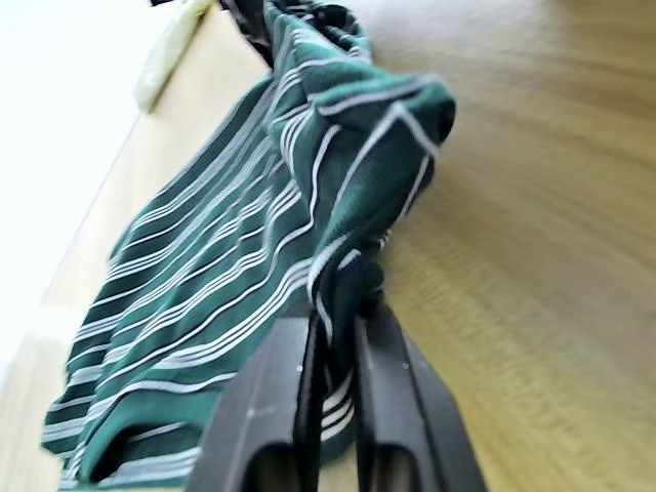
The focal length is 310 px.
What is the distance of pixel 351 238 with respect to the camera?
7.5cm

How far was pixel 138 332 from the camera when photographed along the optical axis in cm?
23.5

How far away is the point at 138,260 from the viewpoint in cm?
29.3

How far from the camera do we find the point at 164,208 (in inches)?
12.33

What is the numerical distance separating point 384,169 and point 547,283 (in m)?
0.066

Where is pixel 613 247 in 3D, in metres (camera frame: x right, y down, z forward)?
(0.081, -0.005, 0.089)

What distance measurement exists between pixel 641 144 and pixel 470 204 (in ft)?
0.166

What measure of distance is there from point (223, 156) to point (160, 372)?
0.646 feet

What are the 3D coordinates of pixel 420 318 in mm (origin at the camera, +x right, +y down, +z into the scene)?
(33, 20, 117)

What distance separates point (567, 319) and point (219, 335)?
14.9cm

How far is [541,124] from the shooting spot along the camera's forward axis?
115mm

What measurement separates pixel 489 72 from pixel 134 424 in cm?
24.2

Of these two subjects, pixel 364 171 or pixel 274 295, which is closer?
pixel 364 171

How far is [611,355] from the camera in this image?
0.082 m

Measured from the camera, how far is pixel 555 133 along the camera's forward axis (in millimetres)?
110

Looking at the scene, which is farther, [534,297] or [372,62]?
[372,62]

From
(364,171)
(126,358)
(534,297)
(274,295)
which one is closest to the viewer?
(364,171)

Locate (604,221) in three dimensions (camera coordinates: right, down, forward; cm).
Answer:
(8.1, -1.3, 9.3)

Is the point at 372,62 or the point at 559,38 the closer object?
the point at 559,38

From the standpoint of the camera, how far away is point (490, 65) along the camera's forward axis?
0.138 m

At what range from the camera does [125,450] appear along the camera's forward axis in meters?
0.169

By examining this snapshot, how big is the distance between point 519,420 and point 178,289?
212 millimetres

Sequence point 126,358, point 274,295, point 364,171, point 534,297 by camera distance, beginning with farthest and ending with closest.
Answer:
1. point 126,358
2. point 274,295
3. point 534,297
4. point 364,171
